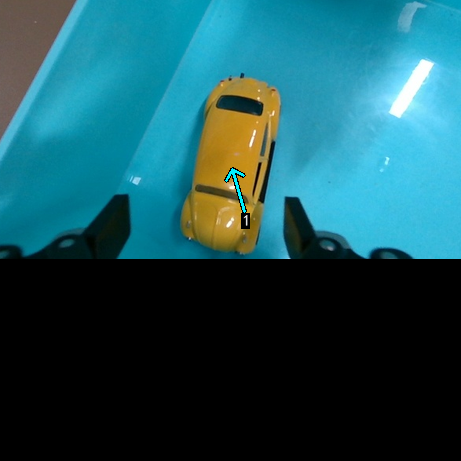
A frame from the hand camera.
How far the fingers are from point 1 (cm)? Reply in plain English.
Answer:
Distance from the claw tips to point 1 is estimated at 2.4 centimetres.
